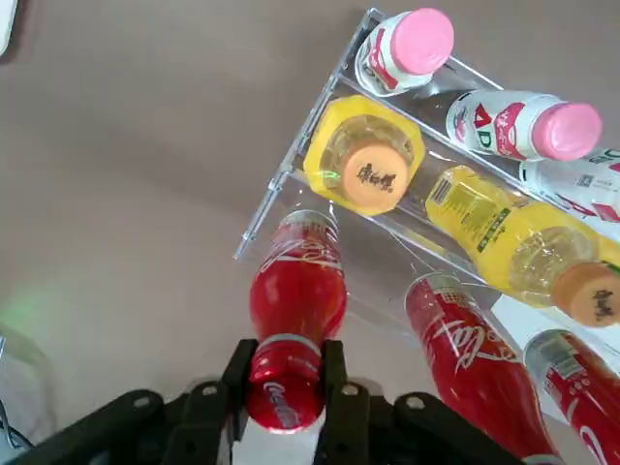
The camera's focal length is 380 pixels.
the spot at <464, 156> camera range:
41 cm
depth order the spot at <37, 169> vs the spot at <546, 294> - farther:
the spot at <37, 169>
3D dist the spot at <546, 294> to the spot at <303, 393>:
16 cm
